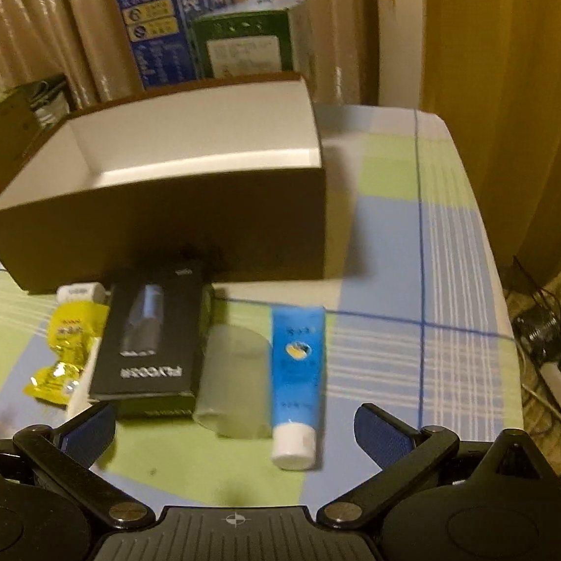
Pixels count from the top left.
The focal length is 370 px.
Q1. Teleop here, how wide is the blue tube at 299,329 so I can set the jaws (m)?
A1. 0.034

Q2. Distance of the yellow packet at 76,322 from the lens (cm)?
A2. 31.7

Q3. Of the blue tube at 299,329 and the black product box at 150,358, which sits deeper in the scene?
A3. blue tube

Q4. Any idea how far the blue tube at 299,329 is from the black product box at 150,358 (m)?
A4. 0.121

